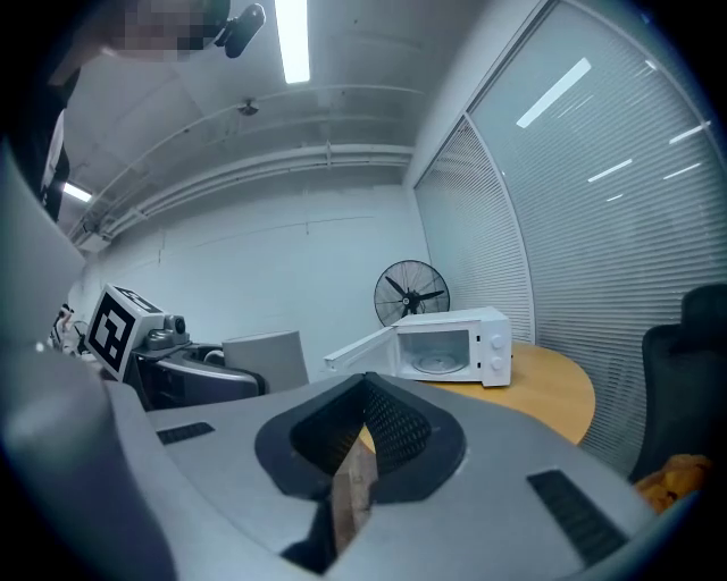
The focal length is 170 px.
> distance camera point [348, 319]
Approximately 6.2 feet.
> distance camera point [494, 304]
Approximately 3.4 feet.
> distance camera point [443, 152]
Approximately 4.0 feet.
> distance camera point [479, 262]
Approximately 3.7 feet.
